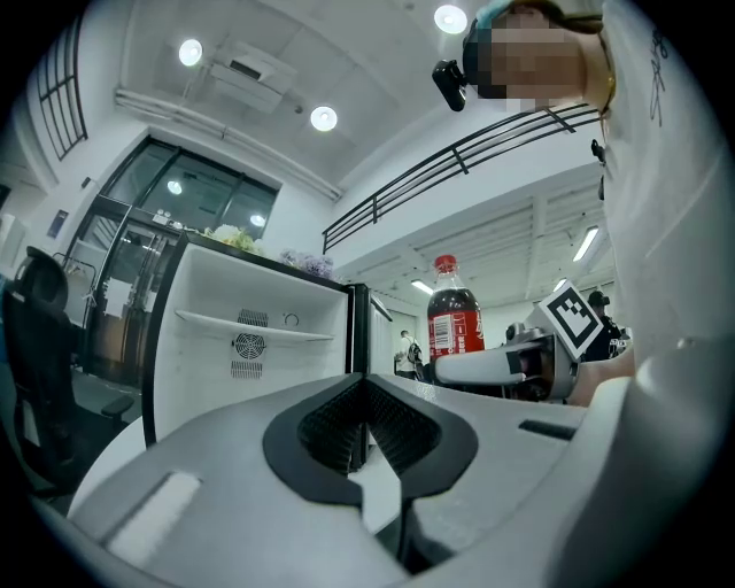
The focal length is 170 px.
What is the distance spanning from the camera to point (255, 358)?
432mm

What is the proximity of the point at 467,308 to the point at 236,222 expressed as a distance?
4.063m

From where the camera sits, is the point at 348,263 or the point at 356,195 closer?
the point at 348,263

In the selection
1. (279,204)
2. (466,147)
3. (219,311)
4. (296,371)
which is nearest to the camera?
(219,311)

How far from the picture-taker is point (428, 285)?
3.650 m

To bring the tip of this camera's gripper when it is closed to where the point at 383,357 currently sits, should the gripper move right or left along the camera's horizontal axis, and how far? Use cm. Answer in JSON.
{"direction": "right", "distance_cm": 4.5}

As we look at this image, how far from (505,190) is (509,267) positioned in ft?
7.572

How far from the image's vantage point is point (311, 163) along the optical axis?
3.580m

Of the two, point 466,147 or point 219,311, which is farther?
point 466,147

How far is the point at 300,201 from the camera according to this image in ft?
11.874

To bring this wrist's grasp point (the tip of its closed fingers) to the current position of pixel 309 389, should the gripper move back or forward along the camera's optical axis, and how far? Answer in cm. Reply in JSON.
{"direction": "back", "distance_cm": 2.5}

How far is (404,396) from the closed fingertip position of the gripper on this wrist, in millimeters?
34

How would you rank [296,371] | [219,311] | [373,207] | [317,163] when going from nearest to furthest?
[219,311], [296,371], [373,207], [317,163]

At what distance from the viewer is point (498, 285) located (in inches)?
148.83

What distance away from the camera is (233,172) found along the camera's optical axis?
2855 mm

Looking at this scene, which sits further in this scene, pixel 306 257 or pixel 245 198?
pixel 245 198

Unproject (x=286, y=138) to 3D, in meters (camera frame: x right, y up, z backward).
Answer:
(-1.828, 3.504, -2.955)

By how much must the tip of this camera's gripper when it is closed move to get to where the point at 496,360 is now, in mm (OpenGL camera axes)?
(101, -4, -10)

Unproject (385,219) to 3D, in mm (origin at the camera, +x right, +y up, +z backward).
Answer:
(286, 1128, -2576)

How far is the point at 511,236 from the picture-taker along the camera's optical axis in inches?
86.04

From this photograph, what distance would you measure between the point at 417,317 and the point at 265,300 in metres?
6.210

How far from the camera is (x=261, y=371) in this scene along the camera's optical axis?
17.24 inches

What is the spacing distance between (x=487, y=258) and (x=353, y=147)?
380.7cm

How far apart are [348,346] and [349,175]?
14.627ft

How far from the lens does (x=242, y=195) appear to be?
2.986 m

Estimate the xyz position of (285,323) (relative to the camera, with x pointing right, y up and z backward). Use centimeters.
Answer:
(-26.7, -10.3, -53.3)

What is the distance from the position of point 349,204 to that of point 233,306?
3.742 m
